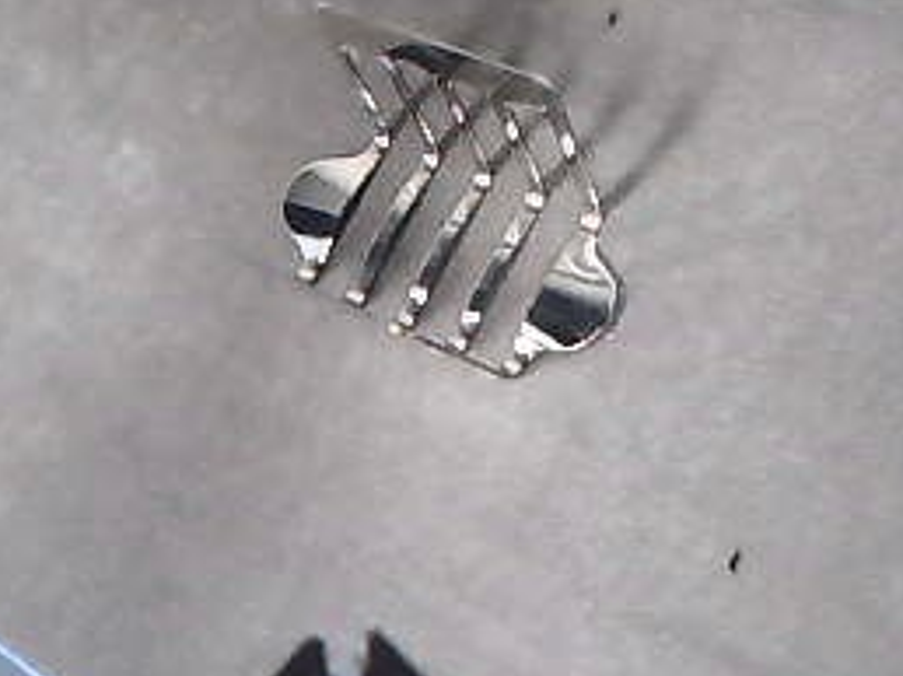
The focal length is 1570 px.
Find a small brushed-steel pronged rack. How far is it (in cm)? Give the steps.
Pixel: (470, 131)
Edges: (416, 339), (500, 64)
Size in pixels = √((500 - 416)² + (339 - 64)²) = 288 px
Real size ≈ 8.5 cm
Distance = focal length · real size / size in pixels = 1570 · 8.5 / 288 = 46.3 cm
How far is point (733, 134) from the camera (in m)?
0.441
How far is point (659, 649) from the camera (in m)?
0.407
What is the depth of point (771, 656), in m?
0.395
